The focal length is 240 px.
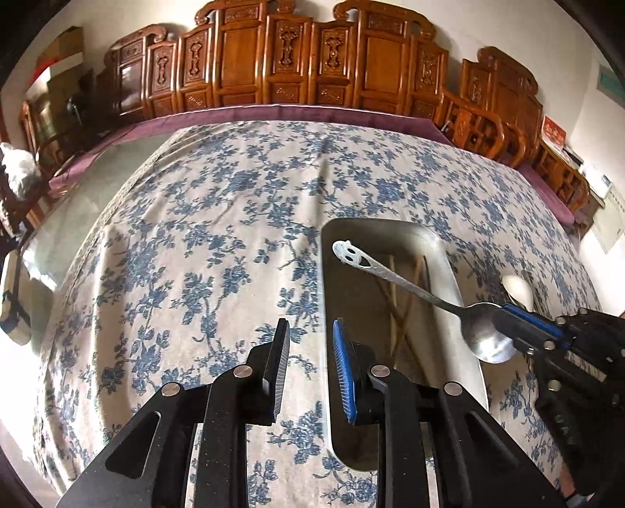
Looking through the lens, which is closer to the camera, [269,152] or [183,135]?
[269,152]

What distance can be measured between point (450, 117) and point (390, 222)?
42.15 inches

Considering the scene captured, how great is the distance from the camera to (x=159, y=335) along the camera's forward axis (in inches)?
7.60

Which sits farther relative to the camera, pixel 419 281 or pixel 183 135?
pixel 183 135

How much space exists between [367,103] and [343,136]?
738 mm

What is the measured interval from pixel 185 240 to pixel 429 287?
286 mm

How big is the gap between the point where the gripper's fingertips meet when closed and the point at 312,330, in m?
0.084

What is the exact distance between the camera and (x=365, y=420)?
2.46 inches

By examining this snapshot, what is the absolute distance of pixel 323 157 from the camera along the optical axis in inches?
15.64

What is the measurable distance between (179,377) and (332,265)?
188 millimetres

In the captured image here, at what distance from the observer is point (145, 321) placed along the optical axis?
199mm

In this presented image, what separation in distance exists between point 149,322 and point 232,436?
0.686ft

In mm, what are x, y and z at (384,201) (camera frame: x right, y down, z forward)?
(106, -94, 332)

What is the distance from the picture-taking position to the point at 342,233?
0.759ft

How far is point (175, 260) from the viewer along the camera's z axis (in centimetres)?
24.8

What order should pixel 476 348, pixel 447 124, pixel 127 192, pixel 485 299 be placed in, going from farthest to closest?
pixel 447 124, pixel 127 192, pixel 485 299, pixel 476 348

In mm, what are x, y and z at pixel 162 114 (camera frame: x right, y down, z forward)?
(-835, -845, 949)

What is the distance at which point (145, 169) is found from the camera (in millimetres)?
371

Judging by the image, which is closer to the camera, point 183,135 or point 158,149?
point 158,149

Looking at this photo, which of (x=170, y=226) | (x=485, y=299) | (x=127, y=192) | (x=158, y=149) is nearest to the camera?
(x=485, y=299)

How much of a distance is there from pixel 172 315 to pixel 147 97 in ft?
4.722

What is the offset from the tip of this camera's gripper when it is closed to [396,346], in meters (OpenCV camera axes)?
(0.078, 0.039, 0.073)

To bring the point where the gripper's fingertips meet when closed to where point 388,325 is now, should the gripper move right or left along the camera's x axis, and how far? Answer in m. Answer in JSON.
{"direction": "right", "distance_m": 0.073}

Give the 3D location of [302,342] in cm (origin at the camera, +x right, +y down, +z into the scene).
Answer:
(-0.8, 6.7, 20.4)

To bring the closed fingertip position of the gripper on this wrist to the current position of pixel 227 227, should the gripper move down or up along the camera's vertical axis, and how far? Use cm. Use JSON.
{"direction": "up", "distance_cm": 8.2}

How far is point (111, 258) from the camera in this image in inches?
9.20

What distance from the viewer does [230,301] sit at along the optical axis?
22.3 centimetres
